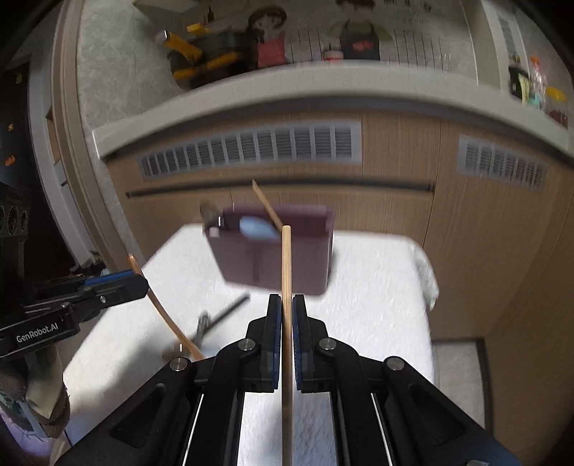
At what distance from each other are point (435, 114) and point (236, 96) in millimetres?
362

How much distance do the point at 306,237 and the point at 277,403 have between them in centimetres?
24.3

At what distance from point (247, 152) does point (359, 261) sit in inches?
12.01

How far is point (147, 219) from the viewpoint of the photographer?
2.081ft

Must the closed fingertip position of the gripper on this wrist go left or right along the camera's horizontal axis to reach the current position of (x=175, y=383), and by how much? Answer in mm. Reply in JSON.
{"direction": "left", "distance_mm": 36}

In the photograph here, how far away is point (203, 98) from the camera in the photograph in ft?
1.135

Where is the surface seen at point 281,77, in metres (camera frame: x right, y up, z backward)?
(-0.008, 0.279, -0.297)

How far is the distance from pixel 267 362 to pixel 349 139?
1.256 feet

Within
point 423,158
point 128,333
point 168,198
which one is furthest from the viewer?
point 168,198

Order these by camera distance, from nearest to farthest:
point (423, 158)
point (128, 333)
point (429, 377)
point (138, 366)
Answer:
1. point (429, 377)
2. point (138, 366)
3. point (128, 333)
4. point (423, 158)

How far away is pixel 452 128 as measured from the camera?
0.272 meters

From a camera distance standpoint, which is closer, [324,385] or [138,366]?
[324,385]

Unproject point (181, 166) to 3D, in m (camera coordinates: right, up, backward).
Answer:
(-0.257, 0.189, -0.481)

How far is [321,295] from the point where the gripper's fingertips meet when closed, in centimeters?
20.4

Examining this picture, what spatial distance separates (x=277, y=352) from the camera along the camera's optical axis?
3.01 inches

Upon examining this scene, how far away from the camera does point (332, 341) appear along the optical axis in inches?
3.16

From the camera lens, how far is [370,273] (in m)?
0.348

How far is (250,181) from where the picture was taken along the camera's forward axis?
46.5cm

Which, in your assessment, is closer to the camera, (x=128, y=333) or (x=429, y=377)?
(x=429, y=377)

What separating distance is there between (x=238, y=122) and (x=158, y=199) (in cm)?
35.3

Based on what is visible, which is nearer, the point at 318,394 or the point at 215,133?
the point at 318,394

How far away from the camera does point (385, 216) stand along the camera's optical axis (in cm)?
41.5

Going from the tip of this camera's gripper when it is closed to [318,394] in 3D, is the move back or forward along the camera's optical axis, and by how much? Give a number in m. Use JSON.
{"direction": "forward", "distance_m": 0.071}

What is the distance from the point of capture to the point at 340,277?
1.148 feet

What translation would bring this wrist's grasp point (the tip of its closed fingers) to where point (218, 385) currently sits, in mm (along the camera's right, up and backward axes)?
(-22, -8, 73)

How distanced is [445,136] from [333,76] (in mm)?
225

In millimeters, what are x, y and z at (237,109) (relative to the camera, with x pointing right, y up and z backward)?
(-95, 264, -372)
